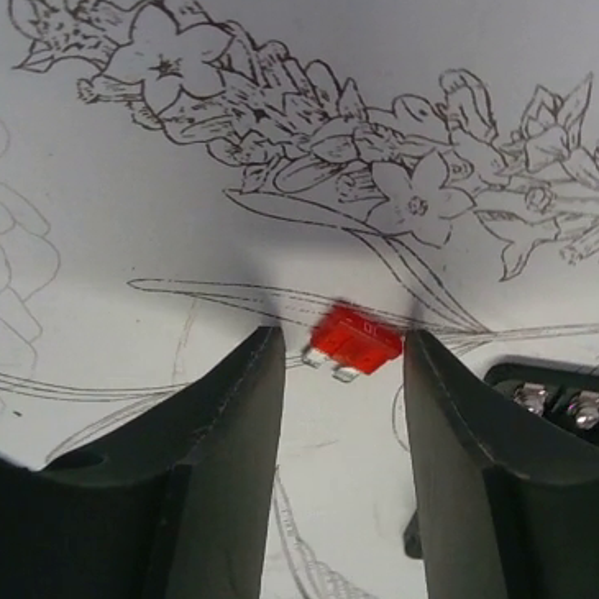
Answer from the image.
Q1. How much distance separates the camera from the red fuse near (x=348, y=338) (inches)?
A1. 5.9 inches, roughly.

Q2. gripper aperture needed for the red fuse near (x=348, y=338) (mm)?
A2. It measures about 19 millimeters.

